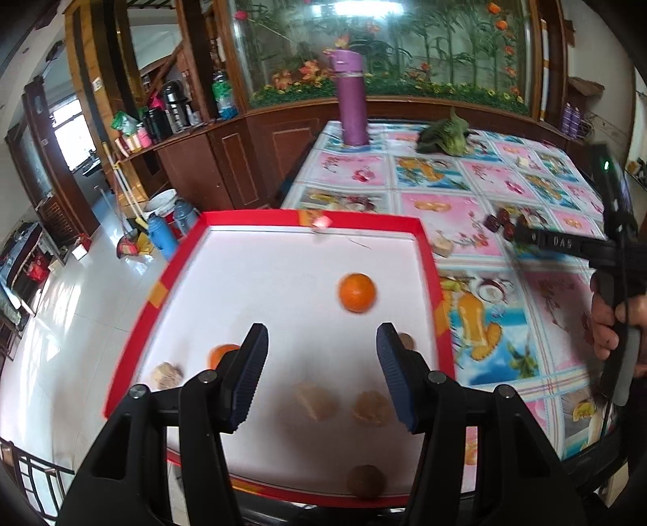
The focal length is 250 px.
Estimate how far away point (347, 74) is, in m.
0.387
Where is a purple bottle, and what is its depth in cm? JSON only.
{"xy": [347, 62], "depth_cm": 36.8}
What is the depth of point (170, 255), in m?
1.467
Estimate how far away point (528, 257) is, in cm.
23.1
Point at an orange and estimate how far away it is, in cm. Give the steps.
Pixel: (358, 293)
Edge pixels: (354, 312), (360, 273)
Span in pixels = sqrt((360 - 354)^2 + (312 - 273)^2) = 39 px
Real span ≈ 3.1 cm
Depth = focal length * real span / span in pixels = 250 * 3.1 / 39 = 19.9 cm
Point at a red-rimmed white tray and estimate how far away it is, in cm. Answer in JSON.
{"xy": [246, 267], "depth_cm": 25.5}
